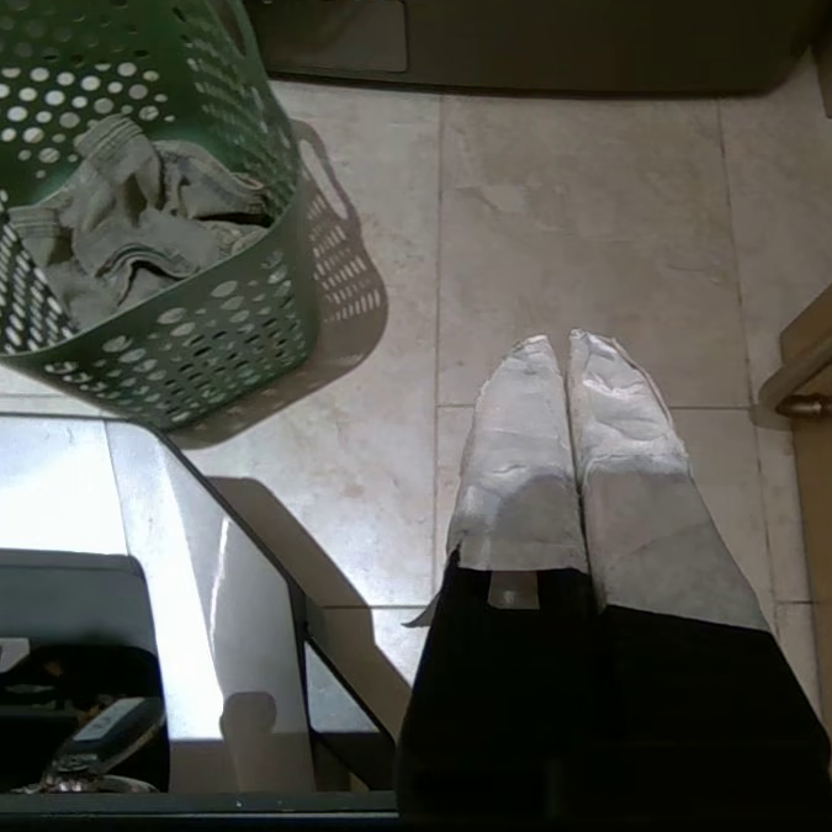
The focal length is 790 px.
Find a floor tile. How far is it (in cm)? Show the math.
Position in the image: (588, 248)
Edges: (442, 250), (731, 252)
Apparent size = sqrt((731 - 442)**2 + (252 - 250)**2) = 289 px
Real size ~ 32.0 cm
Distance from the camera = focal length * real size / apparent size = 790 * 32.0 / 289 = 87.5 cm
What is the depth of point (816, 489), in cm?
77.2
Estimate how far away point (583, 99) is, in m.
0.925
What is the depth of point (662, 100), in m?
0.931
